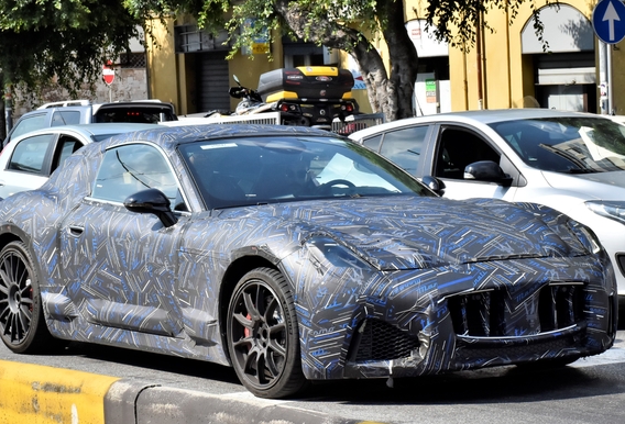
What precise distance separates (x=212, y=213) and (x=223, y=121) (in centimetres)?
1406

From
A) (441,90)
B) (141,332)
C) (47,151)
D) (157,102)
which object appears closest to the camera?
(141,332)

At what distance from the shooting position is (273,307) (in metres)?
5.99

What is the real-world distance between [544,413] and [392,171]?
2.13 metres

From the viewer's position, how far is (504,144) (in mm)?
9552

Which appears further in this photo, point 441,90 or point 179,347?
point 441,90

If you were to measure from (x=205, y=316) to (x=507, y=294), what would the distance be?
5.02 feet

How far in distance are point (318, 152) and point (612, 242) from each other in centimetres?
231

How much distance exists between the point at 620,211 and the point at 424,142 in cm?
212

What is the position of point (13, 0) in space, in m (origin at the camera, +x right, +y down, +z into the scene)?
(-6.07, -4.30, 26.46)

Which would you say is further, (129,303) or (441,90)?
(441,90)

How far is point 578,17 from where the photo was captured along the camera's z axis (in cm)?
2506

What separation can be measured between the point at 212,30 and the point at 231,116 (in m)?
3.68

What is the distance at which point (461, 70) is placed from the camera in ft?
89.0

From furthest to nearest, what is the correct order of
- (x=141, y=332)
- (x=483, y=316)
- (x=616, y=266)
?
(x=616, y=266), (x=141, y=332), (x=483, y=316)

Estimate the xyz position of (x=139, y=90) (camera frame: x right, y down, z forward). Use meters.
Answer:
(-5.01, -3.51, 37.69)

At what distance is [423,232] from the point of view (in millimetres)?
5994

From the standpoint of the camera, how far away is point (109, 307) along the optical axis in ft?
23.5

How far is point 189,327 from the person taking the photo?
650 centimetres

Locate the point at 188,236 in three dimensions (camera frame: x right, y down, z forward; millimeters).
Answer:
(-624, 125, 6584)

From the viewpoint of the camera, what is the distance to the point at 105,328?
722cm

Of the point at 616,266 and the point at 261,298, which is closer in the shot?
the point at 261,298

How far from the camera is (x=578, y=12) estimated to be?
25.0 m
